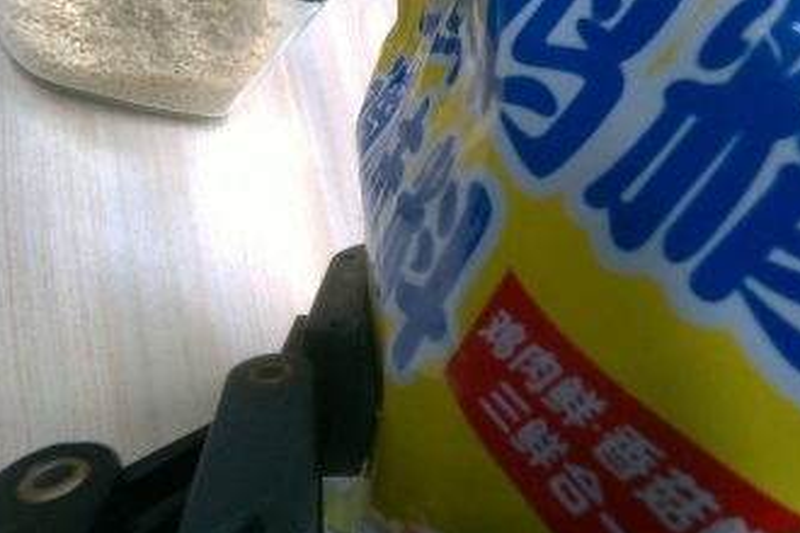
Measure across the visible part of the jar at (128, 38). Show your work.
Actual span: about 7.9 cm
Opposite edges: (1, 38), (292, 38)
Span in the image = 292 - 1 = 291 px
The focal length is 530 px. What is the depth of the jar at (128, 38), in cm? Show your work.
Depth = focal length * actual span / span in the image = 530 * 7.9 / 291 = 14.4 cm
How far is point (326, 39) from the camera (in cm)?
24.7
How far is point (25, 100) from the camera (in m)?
0.148
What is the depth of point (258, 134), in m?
0.200
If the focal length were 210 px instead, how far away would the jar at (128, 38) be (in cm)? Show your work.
Depth = focal length * actual span / span in the image = 210 * 7.9 / 291 = 5.7 cm
